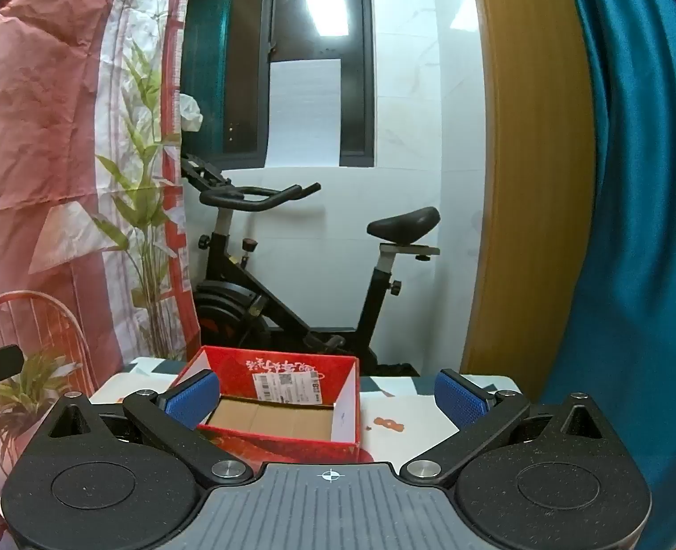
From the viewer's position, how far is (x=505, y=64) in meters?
0.590

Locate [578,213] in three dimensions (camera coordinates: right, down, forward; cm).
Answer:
(61.4, -16.4, 67.0)

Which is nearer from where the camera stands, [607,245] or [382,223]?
[607,245]

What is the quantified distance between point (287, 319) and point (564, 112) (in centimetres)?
108.6

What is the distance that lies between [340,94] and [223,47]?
0.696m

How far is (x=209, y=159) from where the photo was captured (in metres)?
1.431

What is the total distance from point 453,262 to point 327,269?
1.749 ft

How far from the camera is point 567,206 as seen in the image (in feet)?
2.198

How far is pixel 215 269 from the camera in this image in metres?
1.127

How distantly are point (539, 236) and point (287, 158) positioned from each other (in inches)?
42.71

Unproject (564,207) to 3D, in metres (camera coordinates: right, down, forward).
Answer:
(0.562, -0.175, 0.671)

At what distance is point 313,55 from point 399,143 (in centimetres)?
60.3

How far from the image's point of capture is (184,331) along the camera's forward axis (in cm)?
98.1

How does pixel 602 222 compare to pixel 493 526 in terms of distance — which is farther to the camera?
pixel 602 222

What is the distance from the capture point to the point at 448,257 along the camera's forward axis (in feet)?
3.772

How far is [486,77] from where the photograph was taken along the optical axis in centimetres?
64.6

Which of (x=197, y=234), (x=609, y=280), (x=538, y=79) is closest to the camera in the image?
(x=609, y=280)

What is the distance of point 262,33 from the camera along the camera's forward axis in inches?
48.97

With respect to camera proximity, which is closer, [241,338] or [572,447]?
[572,447]

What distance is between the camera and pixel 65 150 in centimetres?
45.4

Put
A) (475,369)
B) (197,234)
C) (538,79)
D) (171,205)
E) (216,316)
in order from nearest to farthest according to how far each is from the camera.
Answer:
(538,79) < (475,369) < (171,205) < (216,316) < (197,234)

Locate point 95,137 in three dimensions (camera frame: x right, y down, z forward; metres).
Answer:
(-0.527, -0.311, 0.537)

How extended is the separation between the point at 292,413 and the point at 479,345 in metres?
0.507
